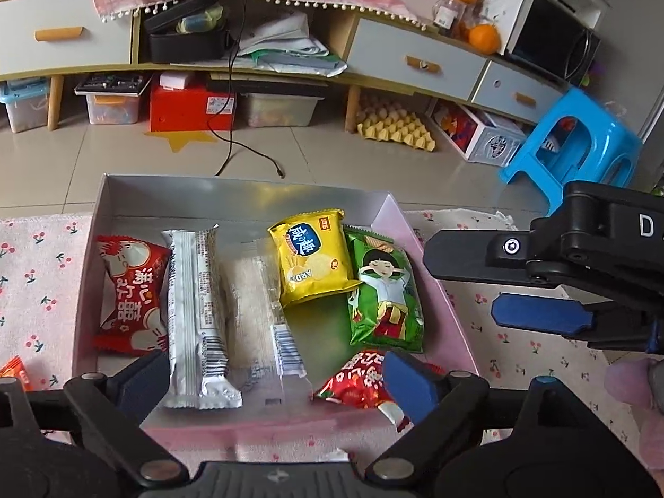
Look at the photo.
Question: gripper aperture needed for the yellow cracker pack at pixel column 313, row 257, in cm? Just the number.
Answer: 5

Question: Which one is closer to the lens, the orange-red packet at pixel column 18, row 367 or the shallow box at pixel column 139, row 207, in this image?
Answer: orange-red packet

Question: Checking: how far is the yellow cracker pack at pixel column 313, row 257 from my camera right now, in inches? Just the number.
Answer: 11

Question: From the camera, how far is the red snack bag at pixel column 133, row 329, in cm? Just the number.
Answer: 23

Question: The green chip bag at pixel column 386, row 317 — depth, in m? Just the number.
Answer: 0.25

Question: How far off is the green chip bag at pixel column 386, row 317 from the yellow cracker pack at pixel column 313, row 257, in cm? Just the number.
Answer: 7

